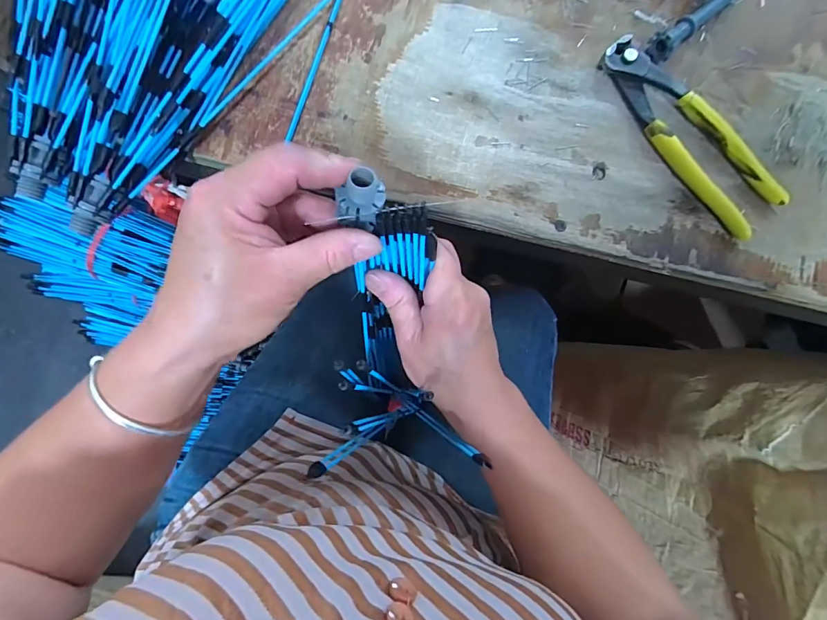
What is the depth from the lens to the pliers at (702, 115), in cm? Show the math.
Opposite edges: (621, 37), (776, 205)
Actual size parallel to the image plane ≈ 16.7 cm
Size in the image = √((776 − 621)² + (205 − 37)²) = 229 px
Focal length ≈ 420 px
Distance from the camera = focal length × actual size ÷ size in the image = 420 × 16.7 ÷ 229 = 30.6 cm
